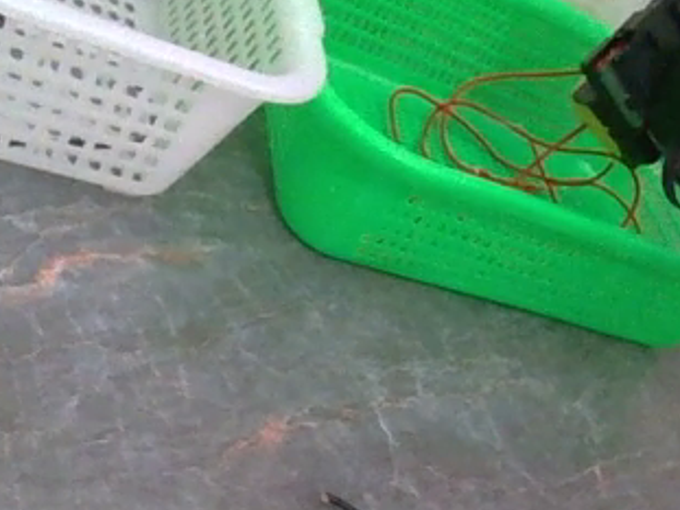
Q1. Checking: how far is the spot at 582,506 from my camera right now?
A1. Looks like 42.8cm.

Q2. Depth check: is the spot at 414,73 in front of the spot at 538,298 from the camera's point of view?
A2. no

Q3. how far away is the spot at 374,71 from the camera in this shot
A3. Around 62.2cm.

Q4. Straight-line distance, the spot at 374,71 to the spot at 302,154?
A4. Looks like 21.6cm.

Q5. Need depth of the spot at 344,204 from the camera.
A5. About 42.2cm.

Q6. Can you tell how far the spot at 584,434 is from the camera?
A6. 46.9cm.

